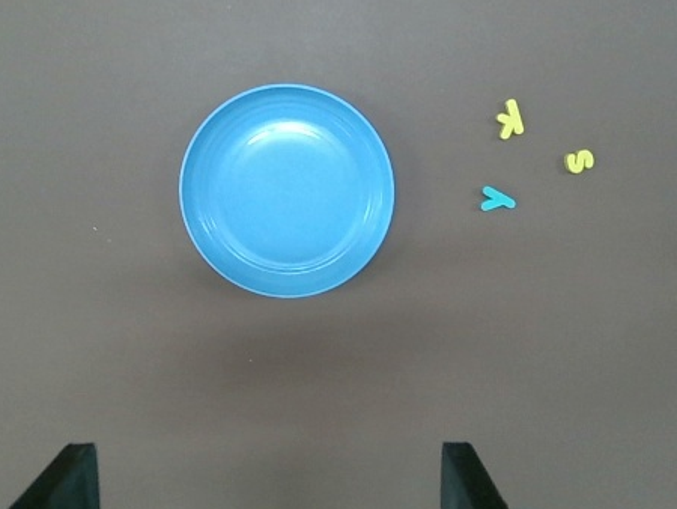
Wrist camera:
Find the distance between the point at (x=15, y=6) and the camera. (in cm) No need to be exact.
51 centimetres.
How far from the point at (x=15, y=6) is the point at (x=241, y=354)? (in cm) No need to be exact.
39 centimetres.
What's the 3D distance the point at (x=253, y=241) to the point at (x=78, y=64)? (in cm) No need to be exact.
23 centimetres.
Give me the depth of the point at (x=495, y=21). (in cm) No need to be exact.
53 centimetres.
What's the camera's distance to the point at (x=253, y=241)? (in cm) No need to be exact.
56 centimetres.
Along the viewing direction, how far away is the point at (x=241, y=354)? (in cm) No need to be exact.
59 centimetres.
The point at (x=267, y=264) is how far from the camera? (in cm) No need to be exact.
56 centimetres.
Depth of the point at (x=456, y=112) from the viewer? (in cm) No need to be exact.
55 centimetres.
